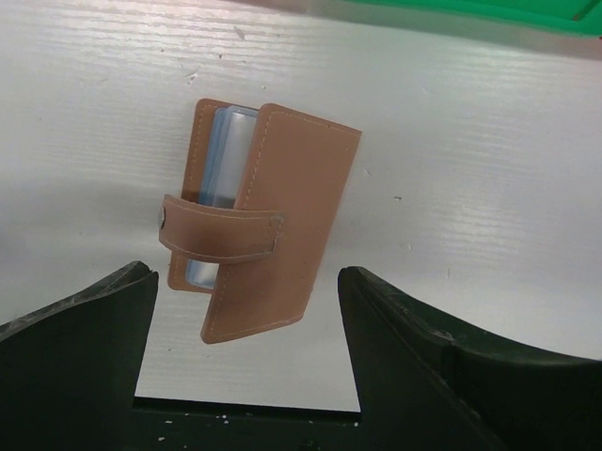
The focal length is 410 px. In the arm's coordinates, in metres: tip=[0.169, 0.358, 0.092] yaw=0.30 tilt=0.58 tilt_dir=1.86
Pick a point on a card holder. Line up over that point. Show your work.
Card holder: pixel (261, 237)
Where the gripper would land: (245, 246)
Gap right in the picture ≈ 0.007 m
Gap up in the picture ≈ 0.003 m
Picture right, in the arm's axes = (cos(yaw), sin(yaw)) = (cos(0.30), sin(0.30)) = (0.955, 0.296)
Picture up, in the arm's axes = (-sin(yaw), cos(yaw)) = (-0.296, 0.955)
Move = gap right × picture right + gap up × picture up = 0.007 × (0.955, 0.296) + 0.003 × (-0.296, 0.955) = (0.006, 0.005) m
Goal = tip + move = (0.169, 0.358) + (0.006, 0.005) = (0.175, 0.363) m
Distance to move = √(0.006² + 0.005²) = 0.008 m
Lined up to begin with (within 0.02 m)? 0.008 < 0.02, so yes
